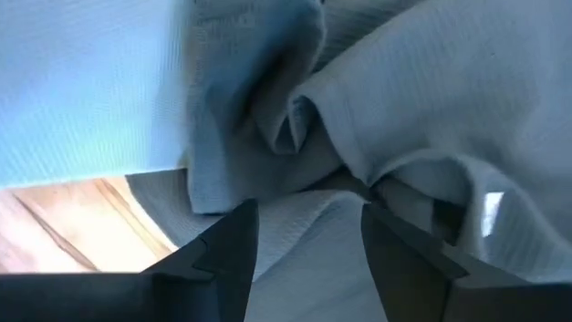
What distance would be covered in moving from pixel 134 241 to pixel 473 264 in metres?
0.235

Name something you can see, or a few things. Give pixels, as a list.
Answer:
- box wall (74, 79)
- towel (403, 106)

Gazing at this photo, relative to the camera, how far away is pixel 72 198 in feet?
0.778

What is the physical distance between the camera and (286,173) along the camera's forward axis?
0.189 meters

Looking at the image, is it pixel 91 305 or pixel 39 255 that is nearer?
pixel 91 305

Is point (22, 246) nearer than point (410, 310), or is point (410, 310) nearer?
point (410, 310)

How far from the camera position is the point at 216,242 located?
71 mm

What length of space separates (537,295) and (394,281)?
1.68 inches

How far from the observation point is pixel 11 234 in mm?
246

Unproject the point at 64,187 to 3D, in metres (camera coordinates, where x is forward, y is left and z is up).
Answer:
(0.238, 0.181, -0.022)

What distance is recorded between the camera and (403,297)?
7.7 centimetres

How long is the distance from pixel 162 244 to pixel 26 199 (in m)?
0.127

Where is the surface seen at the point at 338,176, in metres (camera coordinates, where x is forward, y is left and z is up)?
(0.190, -0.033, -0.010)

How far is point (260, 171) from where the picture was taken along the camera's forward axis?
7.32 inches

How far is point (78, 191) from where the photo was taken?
236mm

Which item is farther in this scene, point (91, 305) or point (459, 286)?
point (459, 286)

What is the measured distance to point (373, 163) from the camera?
0.575ft
